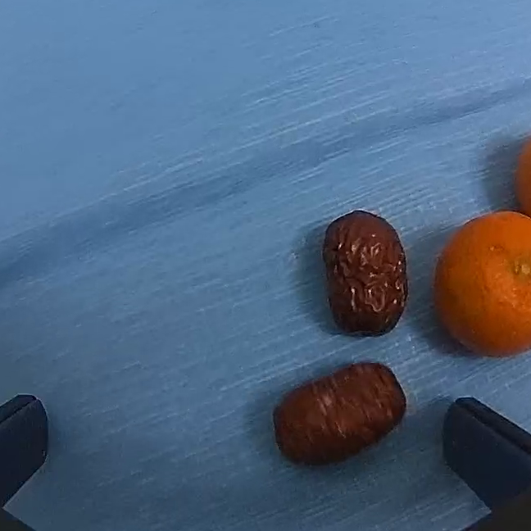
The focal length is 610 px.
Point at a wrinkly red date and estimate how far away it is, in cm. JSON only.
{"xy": [342, 411], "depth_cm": 13.7}
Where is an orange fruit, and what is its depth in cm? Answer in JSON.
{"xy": [502, 271], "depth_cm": 13.7}
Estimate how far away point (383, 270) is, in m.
0.148
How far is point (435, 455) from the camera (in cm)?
14.4
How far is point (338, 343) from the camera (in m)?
0.155
